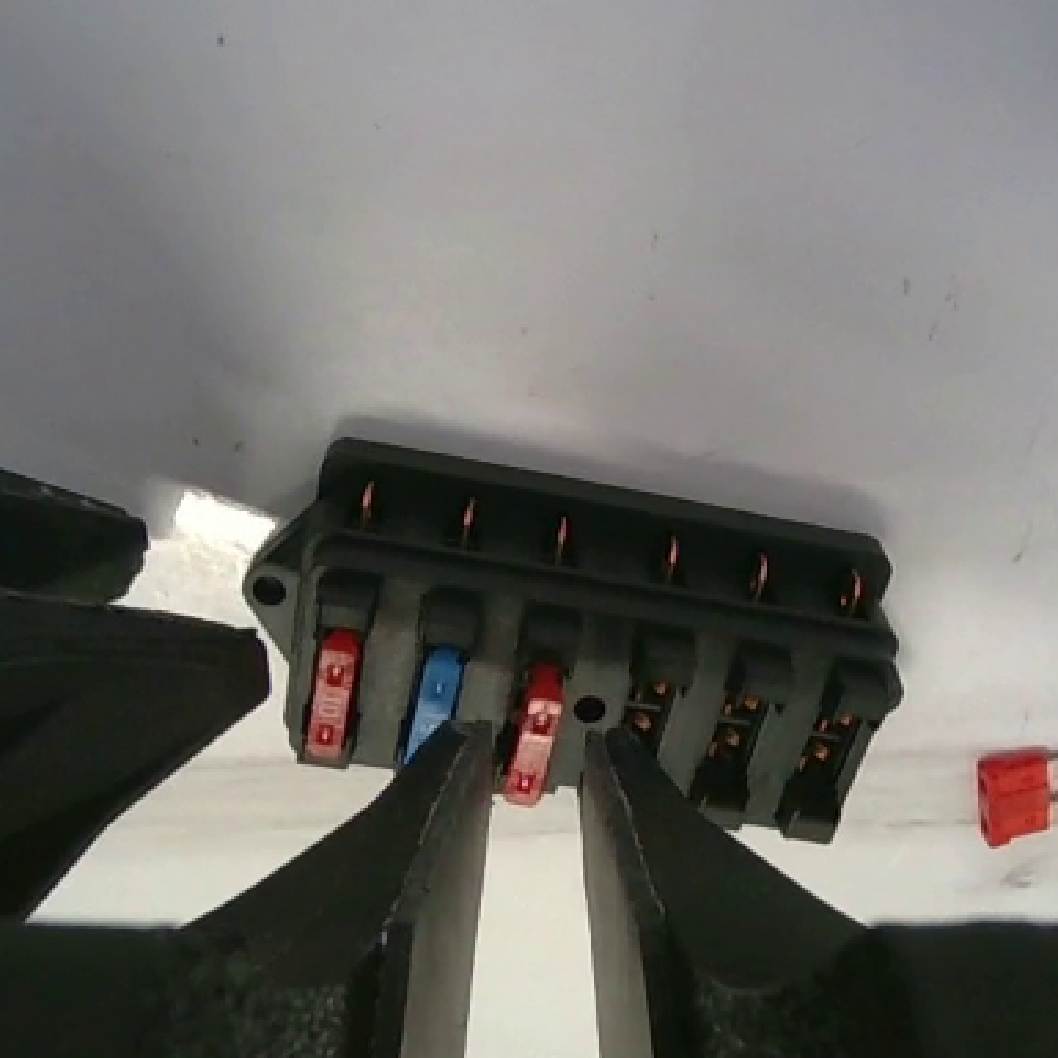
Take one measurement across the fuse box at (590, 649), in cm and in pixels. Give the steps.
True size ≈ 9.9 cm
Endpoints: (245, 585), (893, 706)
Size in the image = √((893 - 245)² + (706 - 585)²) = 659 px
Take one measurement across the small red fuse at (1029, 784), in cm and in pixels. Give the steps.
True size ≈ 1.7 cm
Endpoints: (1029, 748), (1029, 834)
Size in the image = 834 - 748 = 86 px
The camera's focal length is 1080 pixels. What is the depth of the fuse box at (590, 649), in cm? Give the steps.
Distance from the camera = focal length · true size / size in the image = 1080 · 9.9 / 659 = 16.2 cm
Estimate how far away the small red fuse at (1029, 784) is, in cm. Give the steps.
Distance from the camera = focal length · true size / size in the image = 1080 · 1.7 / 86 = 21.3 cm
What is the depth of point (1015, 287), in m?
0.16
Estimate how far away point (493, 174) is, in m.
0.14
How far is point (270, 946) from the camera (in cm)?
7.2
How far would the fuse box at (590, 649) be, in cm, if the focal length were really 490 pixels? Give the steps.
Distance from the camera = focal length · true size / size in the image = 490 · 9.9 / 659 = 7.4 cm
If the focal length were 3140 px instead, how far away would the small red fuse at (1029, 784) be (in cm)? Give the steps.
Distance from the camera = focal length · true size / size in the image = 3140 · 1.7 / 86 = 62.1 cm
